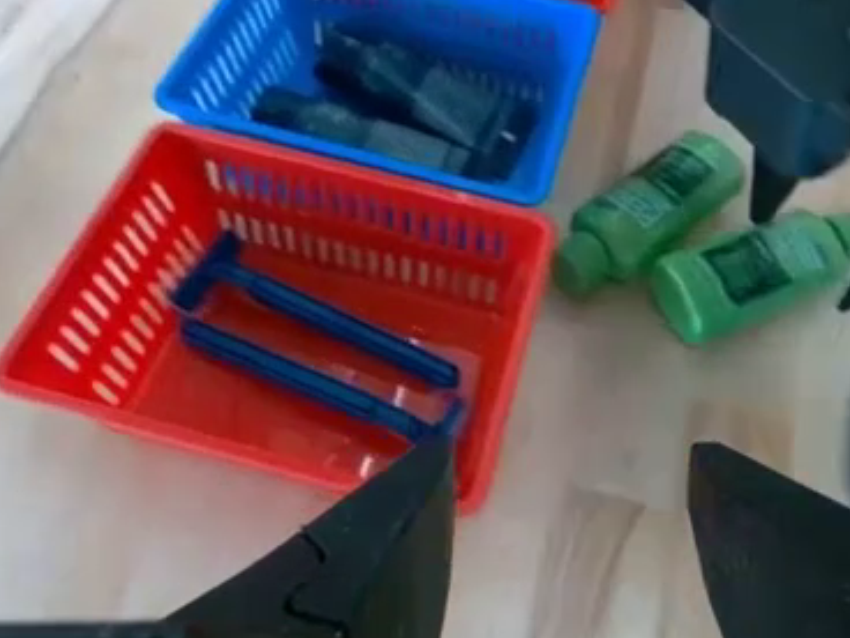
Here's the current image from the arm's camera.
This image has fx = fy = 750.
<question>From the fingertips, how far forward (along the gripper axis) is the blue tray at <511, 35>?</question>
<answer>Around 0.28 metres</answer>
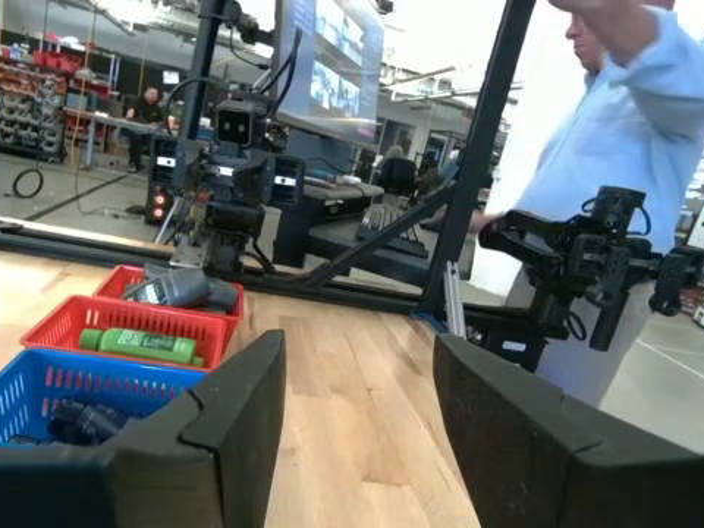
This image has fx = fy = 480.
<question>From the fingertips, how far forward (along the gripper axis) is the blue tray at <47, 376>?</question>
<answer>Around 0.22 metres</answer>
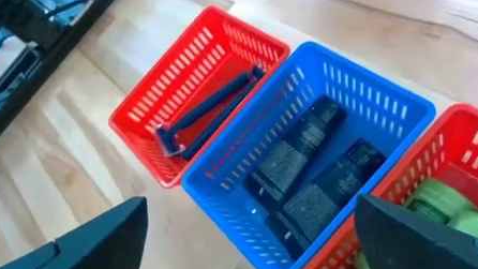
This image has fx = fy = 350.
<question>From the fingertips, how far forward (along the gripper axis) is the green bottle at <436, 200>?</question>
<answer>Around 0.10 metres</answer>
